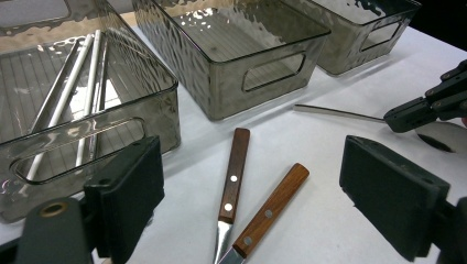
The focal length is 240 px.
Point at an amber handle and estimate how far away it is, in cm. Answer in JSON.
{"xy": [247, 241], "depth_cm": 17.6}
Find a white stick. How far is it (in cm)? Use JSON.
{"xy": [91, 80], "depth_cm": 28.6}
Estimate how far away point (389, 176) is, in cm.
7.2
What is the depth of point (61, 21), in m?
0.33
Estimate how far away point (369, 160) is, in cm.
8.0
